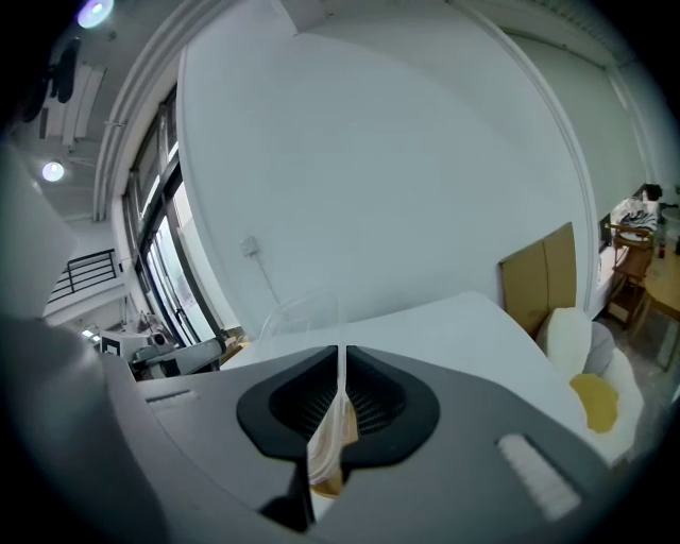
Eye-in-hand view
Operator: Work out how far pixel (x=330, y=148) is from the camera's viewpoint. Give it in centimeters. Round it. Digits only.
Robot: 58
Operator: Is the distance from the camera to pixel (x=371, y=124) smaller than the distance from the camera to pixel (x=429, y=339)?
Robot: no
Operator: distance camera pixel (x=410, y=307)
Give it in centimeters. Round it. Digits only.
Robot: 67
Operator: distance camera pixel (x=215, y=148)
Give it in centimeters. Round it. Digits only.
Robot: 68
